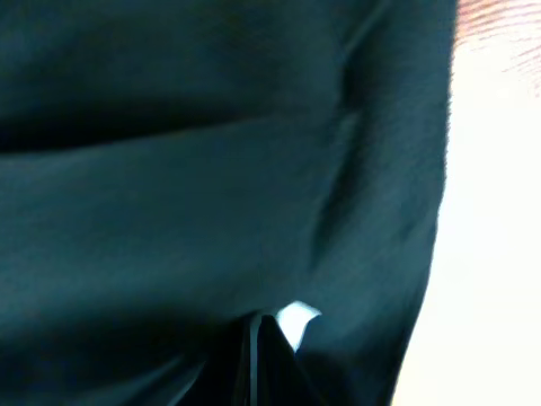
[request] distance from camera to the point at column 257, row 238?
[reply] approximately 12.4 cm
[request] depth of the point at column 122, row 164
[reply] approximately 10.0 cm
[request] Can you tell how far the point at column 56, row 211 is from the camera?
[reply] approximately 9.6 cm
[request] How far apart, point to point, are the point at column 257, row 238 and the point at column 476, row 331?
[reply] approximately 17.2 cm
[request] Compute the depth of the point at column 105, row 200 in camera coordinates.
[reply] approximately 10.1 cm
